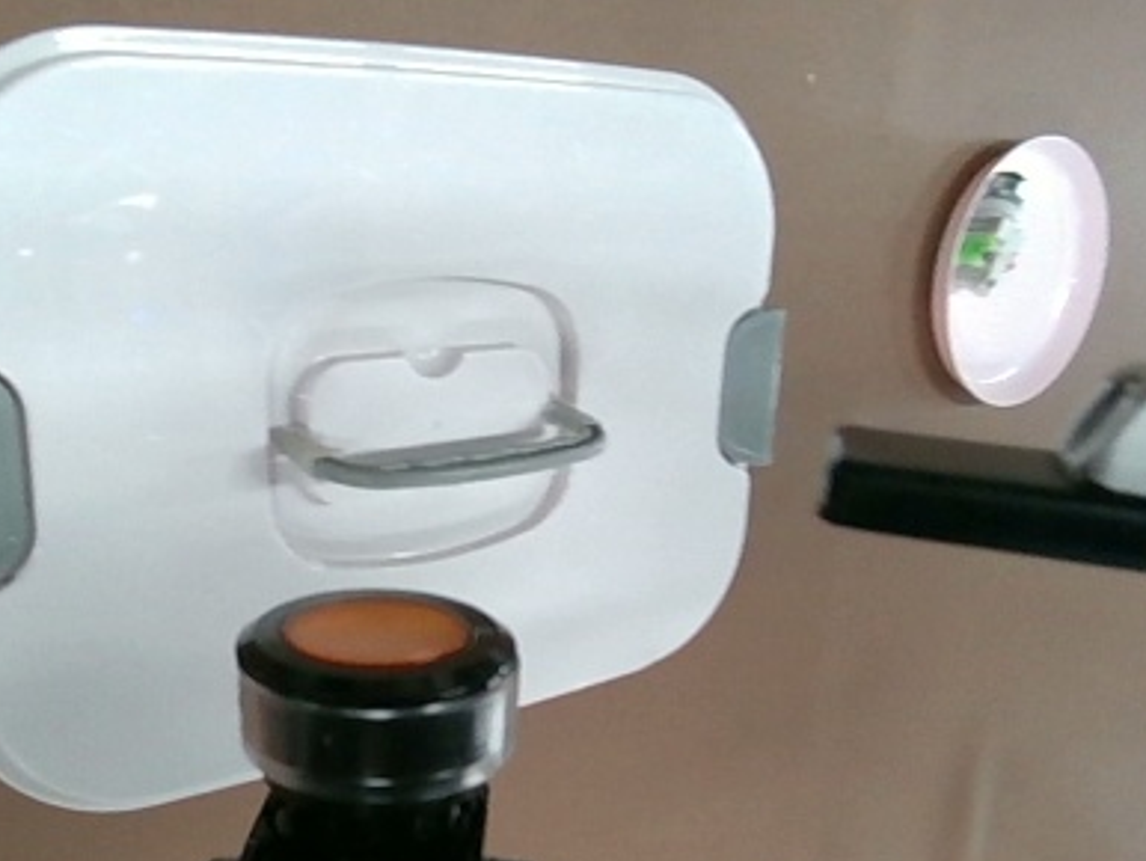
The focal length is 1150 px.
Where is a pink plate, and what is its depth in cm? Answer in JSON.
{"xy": [1010, 328], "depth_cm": 81.5}
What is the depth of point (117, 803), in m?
0.369
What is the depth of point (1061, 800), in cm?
106.5
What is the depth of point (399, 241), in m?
0.371
